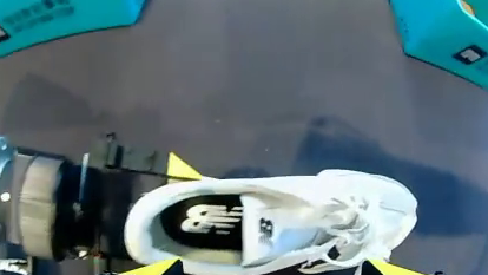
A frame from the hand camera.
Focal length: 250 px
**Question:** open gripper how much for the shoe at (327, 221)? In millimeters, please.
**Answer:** 68 millimeters.

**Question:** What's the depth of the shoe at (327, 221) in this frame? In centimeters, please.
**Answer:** 19 centimeters.

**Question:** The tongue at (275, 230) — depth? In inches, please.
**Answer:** 7 inches.

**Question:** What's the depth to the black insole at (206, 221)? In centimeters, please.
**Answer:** 22 centimeters.

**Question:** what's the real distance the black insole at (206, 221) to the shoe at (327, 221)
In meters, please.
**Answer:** 0.11 meters.

